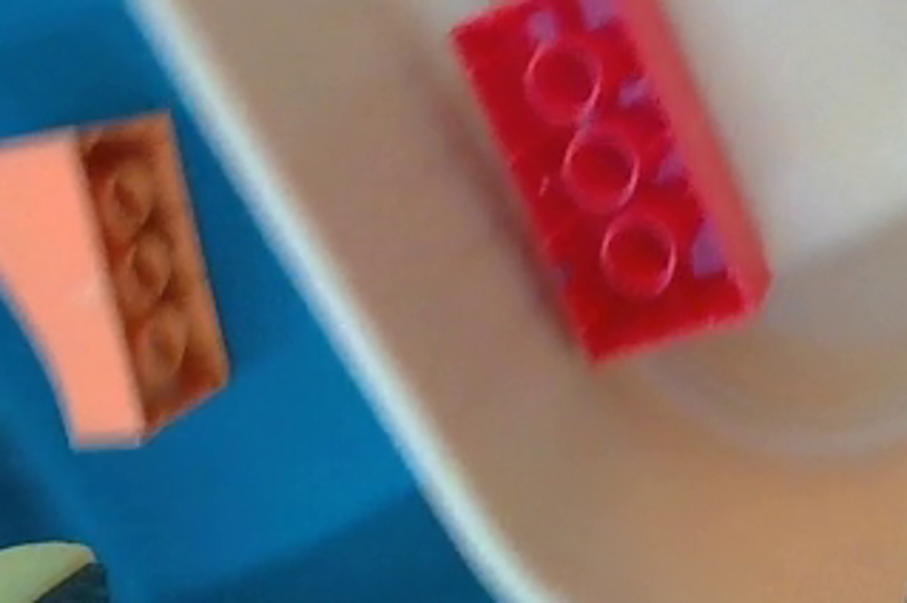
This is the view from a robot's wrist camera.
How much jaw opening does the small orange lego require? Report lengths in mm.
About 40 mm across.

Check the length of the small orange lego. Report lengths in mm.
I'd put the small orange lego at 65 mm.

